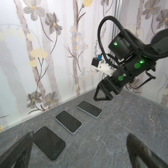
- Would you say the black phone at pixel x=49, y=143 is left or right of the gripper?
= left
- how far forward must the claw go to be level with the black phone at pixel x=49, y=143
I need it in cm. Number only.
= 18.4
